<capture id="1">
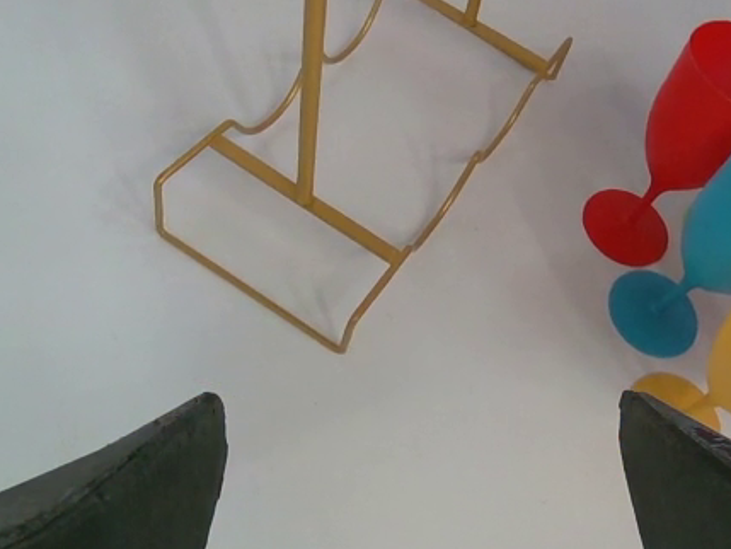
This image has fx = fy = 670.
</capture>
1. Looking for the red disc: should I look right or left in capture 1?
Right
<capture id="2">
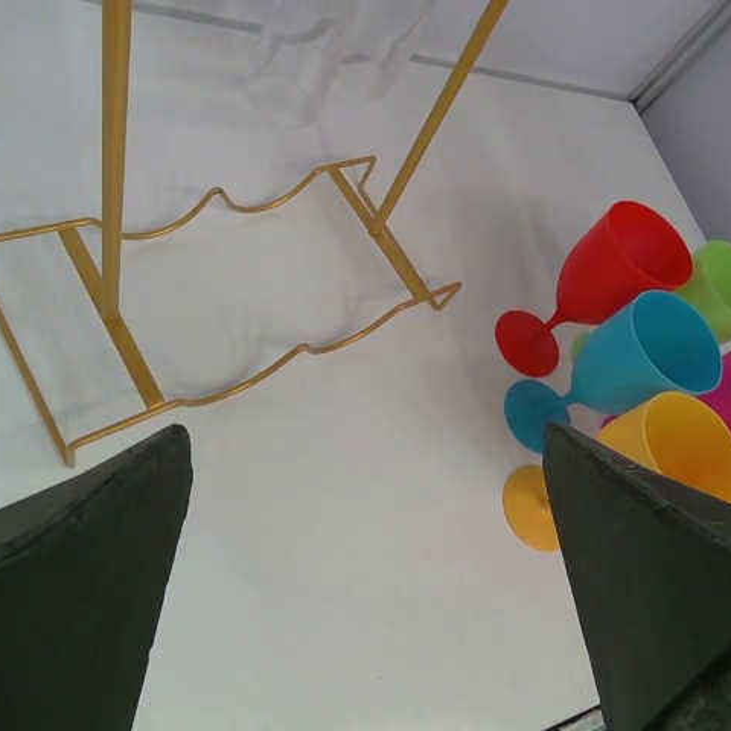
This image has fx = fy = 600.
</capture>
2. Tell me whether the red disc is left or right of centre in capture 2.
Right
